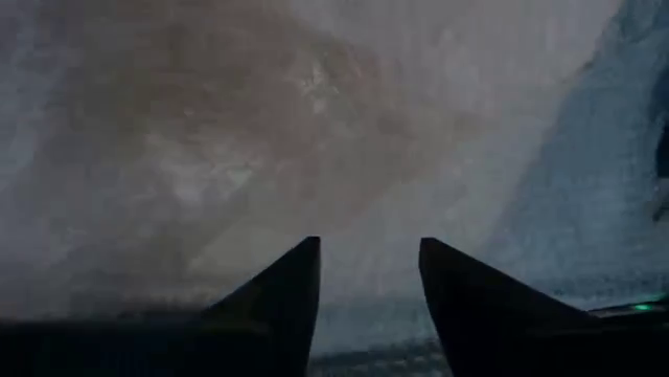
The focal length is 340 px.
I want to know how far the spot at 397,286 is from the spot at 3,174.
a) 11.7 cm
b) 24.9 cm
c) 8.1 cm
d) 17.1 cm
d
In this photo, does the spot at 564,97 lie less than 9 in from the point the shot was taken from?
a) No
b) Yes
b
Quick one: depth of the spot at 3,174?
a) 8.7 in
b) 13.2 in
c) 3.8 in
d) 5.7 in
c
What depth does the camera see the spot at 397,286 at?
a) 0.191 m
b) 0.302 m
a
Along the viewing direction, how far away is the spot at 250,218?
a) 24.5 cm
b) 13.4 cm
b
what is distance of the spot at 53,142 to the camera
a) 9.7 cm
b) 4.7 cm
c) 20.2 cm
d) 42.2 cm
a
